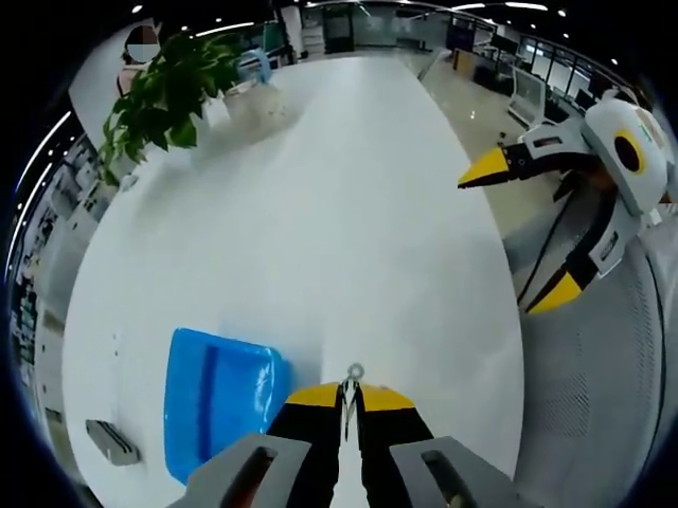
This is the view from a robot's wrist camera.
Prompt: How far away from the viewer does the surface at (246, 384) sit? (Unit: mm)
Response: 192

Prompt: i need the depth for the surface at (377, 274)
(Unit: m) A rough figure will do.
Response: 0.24

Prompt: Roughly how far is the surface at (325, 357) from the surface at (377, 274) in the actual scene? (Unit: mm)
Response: 100

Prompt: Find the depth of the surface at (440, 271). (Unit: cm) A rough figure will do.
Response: 23

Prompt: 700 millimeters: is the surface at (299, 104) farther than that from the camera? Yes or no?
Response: No

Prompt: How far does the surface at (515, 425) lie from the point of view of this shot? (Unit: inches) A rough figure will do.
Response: 6

